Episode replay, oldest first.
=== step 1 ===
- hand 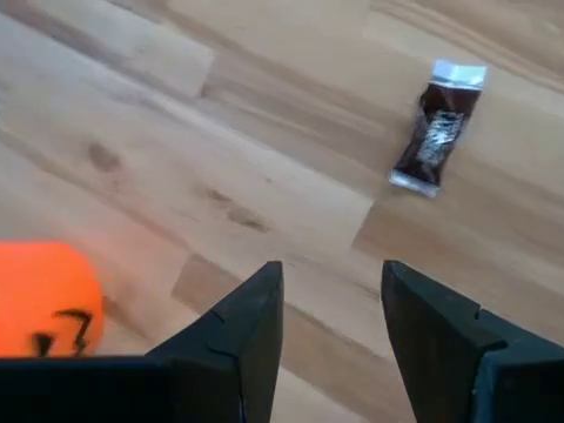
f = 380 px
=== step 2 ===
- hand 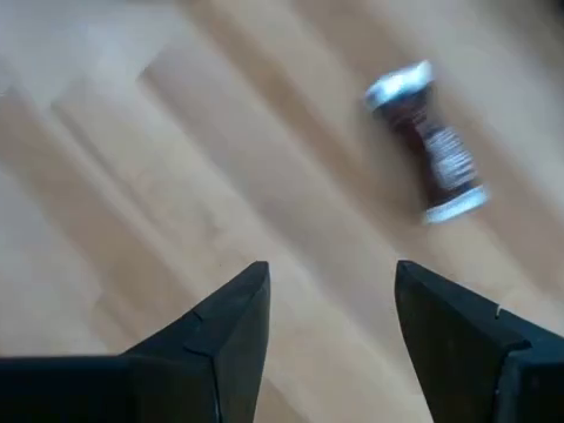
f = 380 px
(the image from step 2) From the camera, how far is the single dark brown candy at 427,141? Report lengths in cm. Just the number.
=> 19.3
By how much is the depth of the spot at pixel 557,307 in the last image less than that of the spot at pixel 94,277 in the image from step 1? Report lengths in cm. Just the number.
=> 10.9
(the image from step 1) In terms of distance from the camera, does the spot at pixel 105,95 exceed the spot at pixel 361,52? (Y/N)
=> Y.
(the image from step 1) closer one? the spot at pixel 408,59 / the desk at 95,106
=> spot at pixel 408,59
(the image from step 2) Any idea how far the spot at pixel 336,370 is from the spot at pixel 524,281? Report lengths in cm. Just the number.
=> 11.7
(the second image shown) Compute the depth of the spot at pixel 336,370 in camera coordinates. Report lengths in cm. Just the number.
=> 21.8
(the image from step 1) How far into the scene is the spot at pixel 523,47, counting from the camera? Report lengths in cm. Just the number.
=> 20.8
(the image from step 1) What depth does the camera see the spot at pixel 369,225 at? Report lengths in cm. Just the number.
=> 24.1
